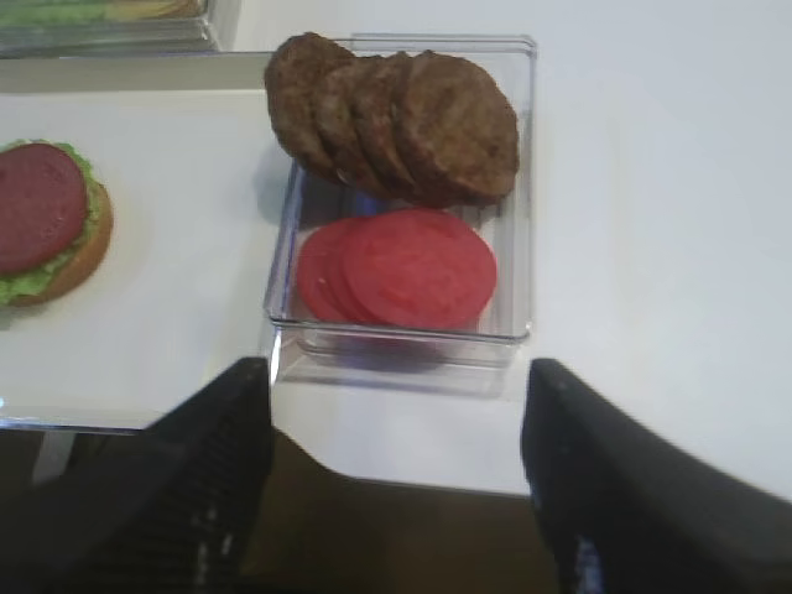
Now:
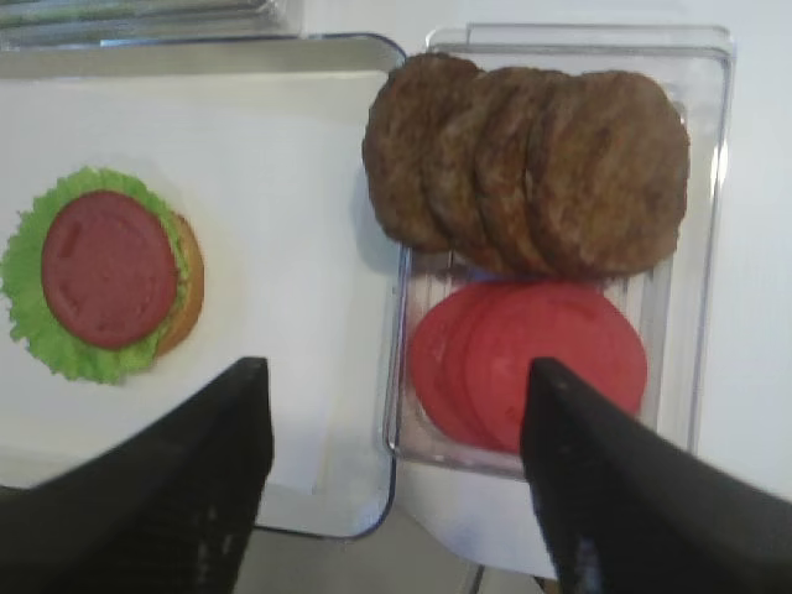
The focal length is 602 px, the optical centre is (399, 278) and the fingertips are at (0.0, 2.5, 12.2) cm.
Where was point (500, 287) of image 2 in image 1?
[375, 214]
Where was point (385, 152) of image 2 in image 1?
[282, 79]
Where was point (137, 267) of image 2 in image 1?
[50, 204]
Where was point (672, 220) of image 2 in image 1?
[509, 167]
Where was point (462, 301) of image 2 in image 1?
[343, 225]
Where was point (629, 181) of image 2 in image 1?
[471, 130]
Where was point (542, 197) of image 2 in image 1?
[404, 116]
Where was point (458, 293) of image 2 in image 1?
[339, 222]
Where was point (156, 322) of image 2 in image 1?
[57, 249]
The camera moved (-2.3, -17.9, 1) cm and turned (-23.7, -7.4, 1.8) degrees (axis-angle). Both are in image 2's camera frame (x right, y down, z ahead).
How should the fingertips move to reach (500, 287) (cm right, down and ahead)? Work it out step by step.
Match in image 1: (375, 214)
Lens distortion: small
With the camera's turn undone = (375, 214) rotated by (23.7, 7.4, -1.8) degrees = (450, -68)
Disparity in y = -68 − 287 = -355 px
Pixels from centre = -68 − 278 = -346 px
Depth = (focal length × move down − pixels from centre × move ahead) ÷ disparity = (602 × (-17.9) − (-346) × 1) ÷ (-355) = (-10775.8 − (-346)) ÷ (-355) = -10429.8 ÷ (-355) = 29.4 cm
Right of the camera = (x − centre x) × depth ÷ focal length = (500 − 399) × 29.4 ÷ 602 = 4.9 cm
Down from the camera = (y − centre y) × depth ÷ focal length = (287 − 278) × 29.4 ÷ 602 = 0.4 cm
Offset = (right, down, depth) − fingertips = (4.9, 0.4, 29.4) − (0.0, 2.5, 12.2) = (4.9, -2.1, 17.2) cm
Between the fingers? no
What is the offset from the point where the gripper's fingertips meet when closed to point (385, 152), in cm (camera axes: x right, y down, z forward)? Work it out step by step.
Match in image 1: (282, 79)
Lens distortion: small
With the camera's turn undone = (282, 79) rotated by (23.7, 7.4, -1.8) degrees = (329, -251)
Disparity in y = -251 − 152 = -403 px
Pixels from centre = -251 − 278 = -529 px
Depth = (focal length × move down − pixels from centre × move ahead) ÷ disparity = (602 × (-17.9) − (-529) × 1) ÷ (-403) = (-10775.8 − (-529)) ÷ (-403) = -10246.8 ÷ (-403) = 25.4 cm
Right of the camera = (x − centre x) × depth ÷ focal length = (385 − 399) × 25.4 ÷ 602 = -0.6 cm
Down from the camera = (y − centre y) × depth ÷ focal length = (152 − 278) × 25.4 ÷ 602 = -5.3 cm
Offset = (right, down, depth) − fingertips = (-0.6, -5.3, 25.4) − (0.0, 2.5, 12.2) = (-0.6, -7.8, 13.2) cm
Between the fingers? no
